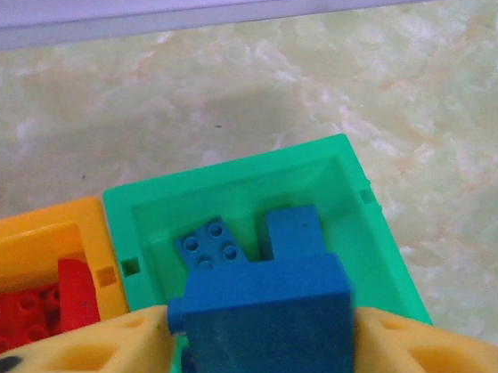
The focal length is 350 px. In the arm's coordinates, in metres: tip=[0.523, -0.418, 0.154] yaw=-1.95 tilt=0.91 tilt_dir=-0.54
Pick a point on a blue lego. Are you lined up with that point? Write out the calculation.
Blue lego: at (272, 309)
Where the gripper would land if lowered vertically: (261, 302)
Offset right in the image ≈ -0.002 m
Offset up in the image ≈ -0.003 m
Image right, in the arm's axes = (cos(yaw), sin(yaw)) = (cos(-1.95), sin(-1.95)) = (-0.370, -0.929)
Image up, in the arm's axes = (-sin(yaw), cos(yaw)) = (0.929, -0.370)
Move = offset right · image right + offset up · image up = -0.002 · (-0.370, -0.929) + (-0.003) · (0.929, -0.370) = (-0.002, 0.003) m
New position = tip + move = (0.523, -0.418) + (-0.002, 0.003) = (0.521, -0.415) m
Length of the move = √((-0.002)² + 0.003²) = 0.004 m
Lined up (within 0.02 m)? 0.004 < 0.02, so yes
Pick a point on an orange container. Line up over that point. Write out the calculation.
Orange container: at (35, 232)
Where the gripper would land if lowered vertically: (261, 302)
Offset right in the image ≈ -0.082 m
Offset up in the image ≈ 0.028 m
Image right, in the arm's axes = (cos(yaw), sin(yaw)) = (cos(-1.95), sin(-1.95)) = (-0.370, -0.929)
Image up, in the arm's axes = (-sin(yaw), cos(yaw)) = (0.929, -0.370)
Move = offset right · image right + offset up · image up = -0.082 · (-0.370, -0.929) + 0.028 · (0.929, -0.370) = (0.056, 0.066) m
New position = tip + move = (0.523, -0.418) + (0.056, 0.066) = (0.579, -0.352) m
Length of the move = √(0.056² + 0.066²) = 0.087 m
Lined up to begin with (within 0.02 m)? 0.087 ≥ 0.02, so no
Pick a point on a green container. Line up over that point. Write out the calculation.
Green container: at (239, 171)
Where the gripper would land if lowered vertically: (261, 302)
Offset right in the image ≈ -0.002 m
Offset up in the image ≈ 0.062 m
Image right, in the arm's axes = (cos(yaw), sin(yaw)) = (cos(-1.95), sin(-1.95)) = (-0.370, -0.929)
Image up, in the arm's axes = (-sin(yaw), cos(yaw)) = (0.929, -0.370)
Move = offset right · image right + offset up · image up = -0.002 · (-0.370, -0.929) + 0.062 · (0.929, -0.370) = (0.058, -0.021) m
New position = tip + move = (0.523, -0.418) + (0.058, -0.021) = (0.581, -0.439) m
Length of the move = √(0.058² + (-0.021)²) = 0.062 m
Lined up to begin with (within 0.02 m)? 0.062 ≥ 0.02, so no
